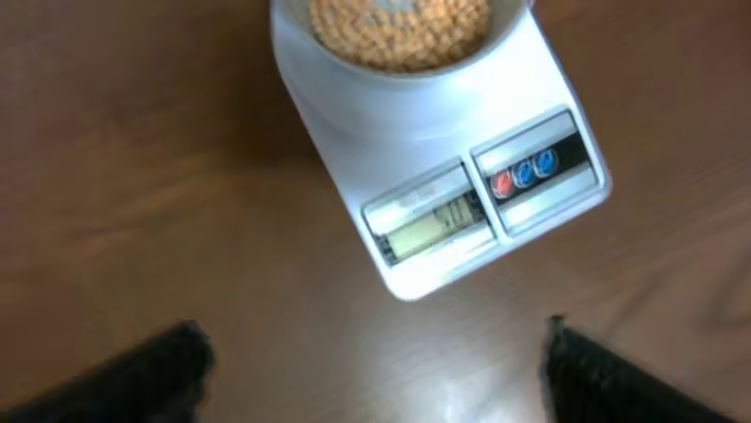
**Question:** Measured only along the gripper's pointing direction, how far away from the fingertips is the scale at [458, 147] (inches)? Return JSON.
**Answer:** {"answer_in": 5.8}

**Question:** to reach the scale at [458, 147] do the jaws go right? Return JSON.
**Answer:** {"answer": true}

